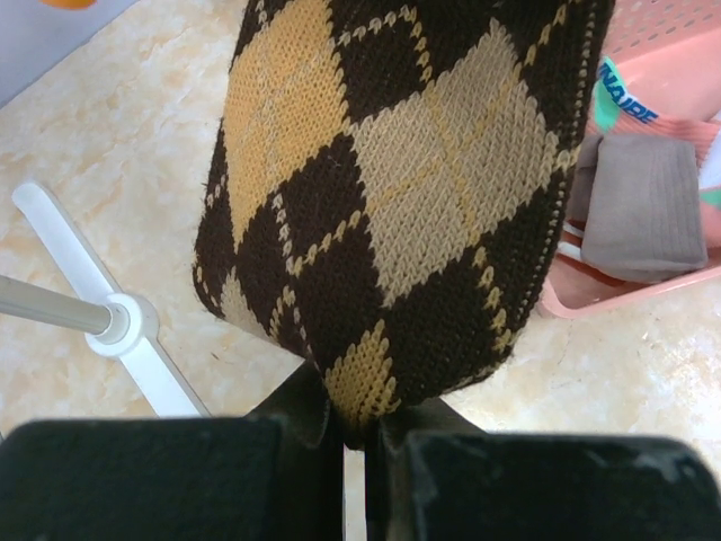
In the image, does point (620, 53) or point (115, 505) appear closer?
point (115, 505)

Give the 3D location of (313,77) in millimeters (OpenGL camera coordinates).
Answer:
(-8, 33, -82)

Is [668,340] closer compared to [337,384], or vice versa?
[337,384]

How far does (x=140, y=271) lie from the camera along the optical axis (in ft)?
1.51

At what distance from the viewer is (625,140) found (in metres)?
0.35

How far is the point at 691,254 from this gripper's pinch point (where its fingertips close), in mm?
307

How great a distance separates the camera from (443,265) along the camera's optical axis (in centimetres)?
7.5

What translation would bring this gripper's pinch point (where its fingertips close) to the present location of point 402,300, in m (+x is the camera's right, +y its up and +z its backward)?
(0.008, 0.015, 0.072)

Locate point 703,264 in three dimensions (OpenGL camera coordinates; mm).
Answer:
(234, 4, -331)

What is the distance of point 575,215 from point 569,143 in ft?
1.13

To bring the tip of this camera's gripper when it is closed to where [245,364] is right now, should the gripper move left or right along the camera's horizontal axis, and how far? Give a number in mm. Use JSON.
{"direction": "left", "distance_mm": 99}

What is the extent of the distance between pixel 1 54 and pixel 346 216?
62.3cm

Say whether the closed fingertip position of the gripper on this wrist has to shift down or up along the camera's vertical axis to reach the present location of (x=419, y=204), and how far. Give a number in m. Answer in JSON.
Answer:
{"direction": "up", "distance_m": 0.030}

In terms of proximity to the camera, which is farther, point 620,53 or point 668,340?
point 620,53

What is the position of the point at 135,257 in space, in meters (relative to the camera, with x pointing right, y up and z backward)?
(-0.216, 0.012, -0.463)

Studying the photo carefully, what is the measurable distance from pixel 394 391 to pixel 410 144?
0.04m

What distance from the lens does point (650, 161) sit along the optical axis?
0.36m

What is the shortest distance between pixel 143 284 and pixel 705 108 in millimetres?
513

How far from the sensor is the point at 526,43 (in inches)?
2.82

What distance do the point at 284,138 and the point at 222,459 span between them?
6.4 centimetres

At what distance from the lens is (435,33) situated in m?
0.08

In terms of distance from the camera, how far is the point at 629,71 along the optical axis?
41.5cm

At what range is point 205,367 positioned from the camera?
427mm

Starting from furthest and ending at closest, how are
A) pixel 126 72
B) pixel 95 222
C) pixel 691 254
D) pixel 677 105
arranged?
pixel 126 72 > pixel 95 222 > pixel 677 105 > pixel 691 254

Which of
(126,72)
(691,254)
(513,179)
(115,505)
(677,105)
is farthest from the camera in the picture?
(126,72)

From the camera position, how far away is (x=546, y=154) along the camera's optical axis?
0.230 feet

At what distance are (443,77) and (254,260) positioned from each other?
0.04 metres
